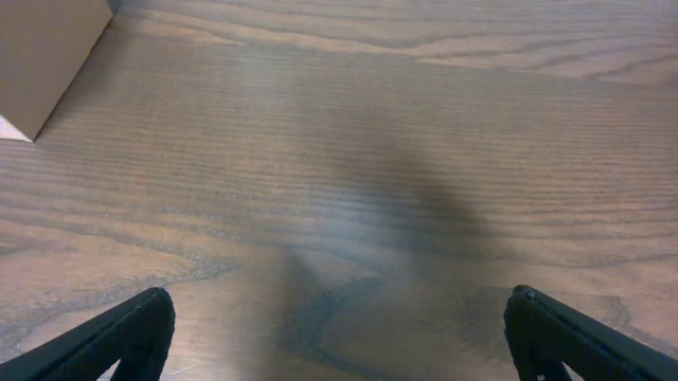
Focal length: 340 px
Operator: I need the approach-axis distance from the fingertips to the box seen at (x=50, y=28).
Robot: About 6.9 inches
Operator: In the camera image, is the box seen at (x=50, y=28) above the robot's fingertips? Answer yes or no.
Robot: Yes
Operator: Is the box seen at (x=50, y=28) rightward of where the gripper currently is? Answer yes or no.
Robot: No
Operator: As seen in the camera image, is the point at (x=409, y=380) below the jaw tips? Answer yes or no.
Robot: Yes
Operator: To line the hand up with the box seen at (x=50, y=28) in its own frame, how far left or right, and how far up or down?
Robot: Left: 7.5 inches; up: 2.9 inches
